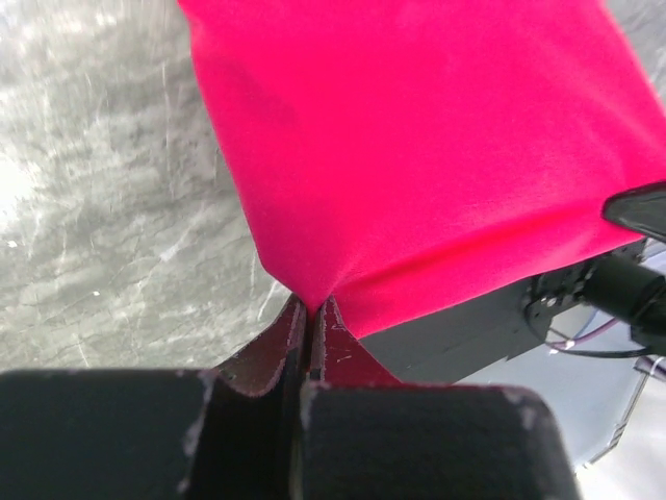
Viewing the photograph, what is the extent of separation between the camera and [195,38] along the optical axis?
177mm

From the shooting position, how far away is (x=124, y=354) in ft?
0.783

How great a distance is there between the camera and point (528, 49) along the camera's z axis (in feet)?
0.654

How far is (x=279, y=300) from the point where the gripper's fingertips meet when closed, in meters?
0.131

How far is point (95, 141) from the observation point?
18.8cm

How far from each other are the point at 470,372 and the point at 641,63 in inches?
13.02

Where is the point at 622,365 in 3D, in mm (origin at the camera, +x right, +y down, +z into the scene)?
(482, 186, 666)

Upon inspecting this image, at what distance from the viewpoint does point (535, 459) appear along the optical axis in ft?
0.097

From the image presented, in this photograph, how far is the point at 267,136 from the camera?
0.561ft

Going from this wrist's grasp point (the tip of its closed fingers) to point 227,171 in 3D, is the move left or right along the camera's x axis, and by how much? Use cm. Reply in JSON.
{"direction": "left", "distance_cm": 5.1}

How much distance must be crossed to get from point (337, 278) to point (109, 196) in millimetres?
129

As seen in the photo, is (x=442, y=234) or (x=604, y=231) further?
(x=604, y=231)

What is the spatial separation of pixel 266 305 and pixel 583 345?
1.578ft

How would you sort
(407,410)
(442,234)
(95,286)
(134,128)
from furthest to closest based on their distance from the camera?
(95,286) > (134,128) > (442,234) > (407,410)

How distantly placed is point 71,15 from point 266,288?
171mm

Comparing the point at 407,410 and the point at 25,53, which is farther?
the point at 25,53

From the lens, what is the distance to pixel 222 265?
245 mm

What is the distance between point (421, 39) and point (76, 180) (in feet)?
0.582

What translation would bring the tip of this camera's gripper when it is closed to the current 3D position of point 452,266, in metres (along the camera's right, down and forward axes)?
(0.058, -0.012, 0.025)

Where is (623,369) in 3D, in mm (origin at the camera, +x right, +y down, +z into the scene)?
(491, 196, 676)

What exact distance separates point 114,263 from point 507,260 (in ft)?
0.648

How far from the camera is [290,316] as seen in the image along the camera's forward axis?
0.116m

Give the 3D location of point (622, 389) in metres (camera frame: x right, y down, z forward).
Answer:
(0.520, 0.243, 0.719)

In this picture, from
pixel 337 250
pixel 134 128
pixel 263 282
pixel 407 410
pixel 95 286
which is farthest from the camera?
pixel 263 282

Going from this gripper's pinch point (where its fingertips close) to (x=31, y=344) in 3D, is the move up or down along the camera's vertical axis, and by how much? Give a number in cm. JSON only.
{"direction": "down", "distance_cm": 3.0}

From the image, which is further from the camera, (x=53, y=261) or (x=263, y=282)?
(x=263, y=282)

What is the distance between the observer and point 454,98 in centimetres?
19.2
